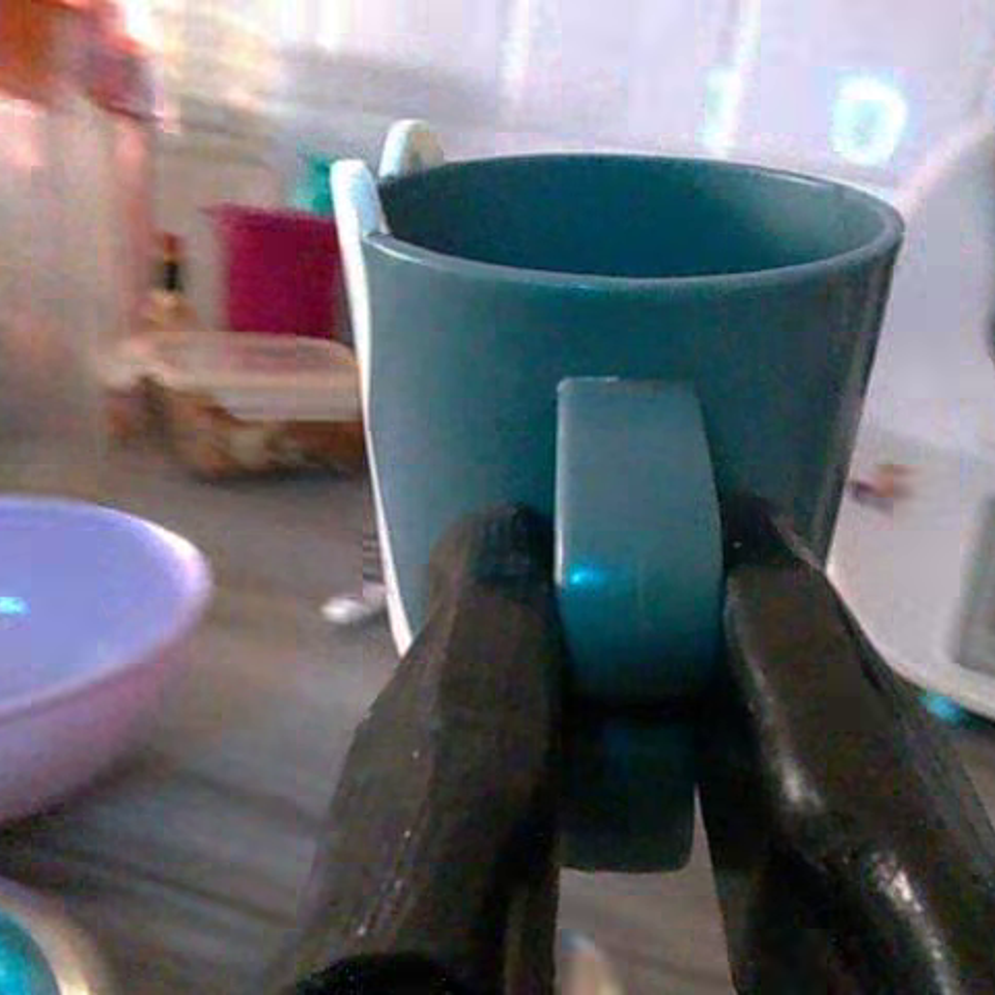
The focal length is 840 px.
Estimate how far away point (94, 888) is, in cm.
20.3
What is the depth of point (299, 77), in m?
0.743
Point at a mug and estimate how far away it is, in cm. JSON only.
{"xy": [610, 343], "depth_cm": 9.0}
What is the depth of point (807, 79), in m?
0.617
